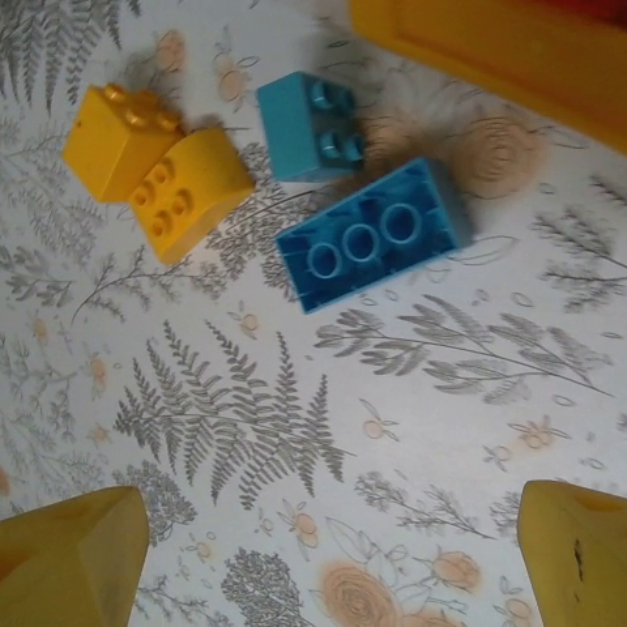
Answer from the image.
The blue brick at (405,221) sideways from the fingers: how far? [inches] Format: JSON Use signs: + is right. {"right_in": 1.0}
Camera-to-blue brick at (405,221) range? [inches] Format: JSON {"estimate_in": 6.7}
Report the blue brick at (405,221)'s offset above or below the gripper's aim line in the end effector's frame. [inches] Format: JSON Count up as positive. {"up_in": 1.1}
